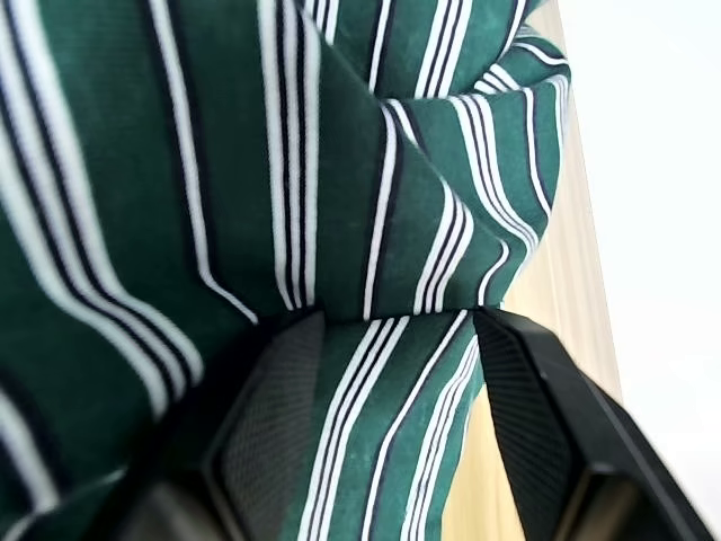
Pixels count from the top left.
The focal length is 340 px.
* **depth of the point at (437, 424) (millimeters):** 114
* **measured depth of the T-shirt near (169, 168) (millimeters):** 68
* **the point at (359, 414) z-depth (millimeters):** 104
* **line length the T-shirt near (169, 168) to the point at (154, 488) (millimeters):** 56
* **closer one (the point at (154, 488), the point at (166, 285)):** point at (154, 488)
